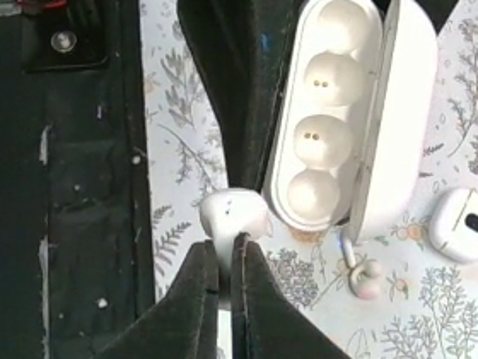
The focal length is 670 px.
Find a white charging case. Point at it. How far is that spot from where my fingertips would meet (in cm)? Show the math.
Where the fingertips would meet: pixel (228, 254), depth ≈ 14.9 cm
White charging case: pixel (361, 79), depth ≈ 18.2 cm
Ahead = object depth − fingertip depth = 18.2 − 14.9 = 3.3 cm
Right of the fingertips ≈ 3.6 cm
Down from the fingertips ≈ -4.3 cm
Distance = √(ahead² + right² + down²) = √(3.3² + 3.6² + (-4.3)²) = 6.5 cm
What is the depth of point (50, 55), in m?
0.539
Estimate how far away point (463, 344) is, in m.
0.478
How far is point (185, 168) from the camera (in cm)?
51.4
